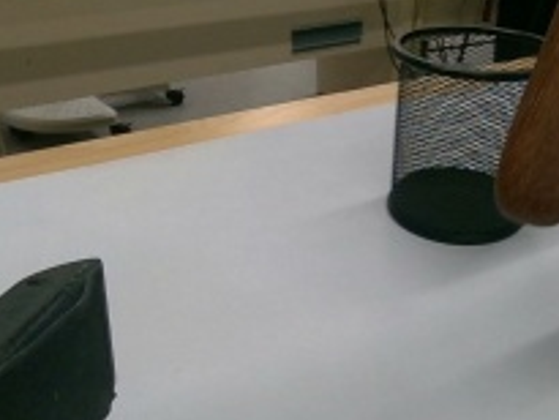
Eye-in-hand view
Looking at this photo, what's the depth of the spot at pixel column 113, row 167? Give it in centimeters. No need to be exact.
The depth is 43 centimeters.
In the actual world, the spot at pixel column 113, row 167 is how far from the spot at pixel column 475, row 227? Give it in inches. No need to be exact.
~10 inches
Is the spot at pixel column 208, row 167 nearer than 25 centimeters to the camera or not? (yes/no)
no
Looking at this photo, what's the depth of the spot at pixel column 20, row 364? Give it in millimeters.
69 millimeters.
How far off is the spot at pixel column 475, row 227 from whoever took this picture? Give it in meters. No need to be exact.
Maybe 0.32 meters.
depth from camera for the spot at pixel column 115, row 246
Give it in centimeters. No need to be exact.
That's 34 centimeters.
